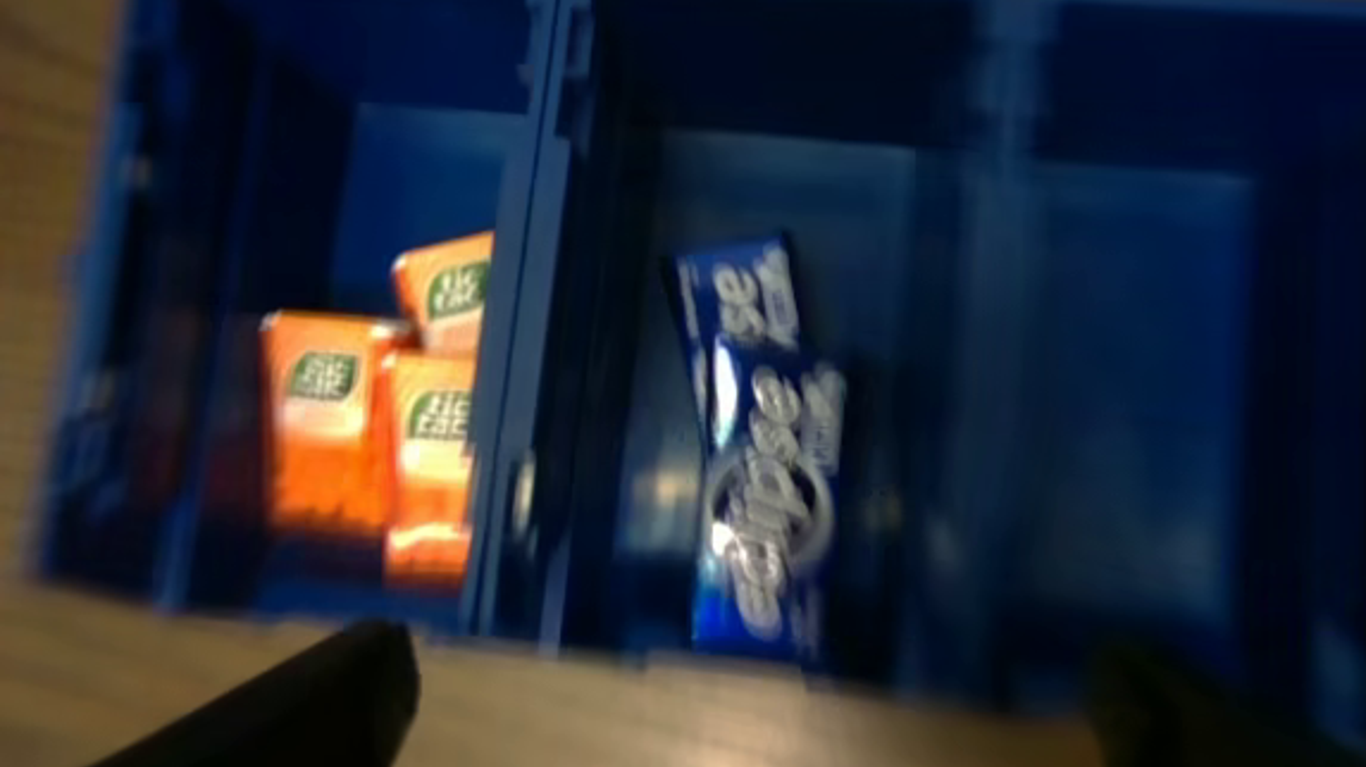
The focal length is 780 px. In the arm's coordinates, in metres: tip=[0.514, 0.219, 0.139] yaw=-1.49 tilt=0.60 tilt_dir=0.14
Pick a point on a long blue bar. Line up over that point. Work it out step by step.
Long blue bar: pixel (768, 453)
Spot straight below the gripper: (778, 550)
Gap right in the image ~ -0.003 m
Gap up in the image ~ 0.023 m
Image right, in the arm's axes = (cos(yaw), sin(yaw)) = (cos(-1.49), sin(-1.49)) = (0.081, -0.997)
Image up, in the arm's axes = (-sin(yaw), cos(yaw)) = (0.997, 0.081)
Move = gap right * image right + gap up * image up = -0.003 * (0.081, -0.997) + 0.023 * (0.997, 0.081) = (0.023, 0.005) m
Goal = tip + move = (0.514, 0.219) + (0.023, 0.005) = (0.537, 0.224) m
Length of the move = sqrt(0.023**2 + 0.005**2) = 0.024 m
Lined up to begin with (within 0.02 m)? 0.024 >= 0.02, so no
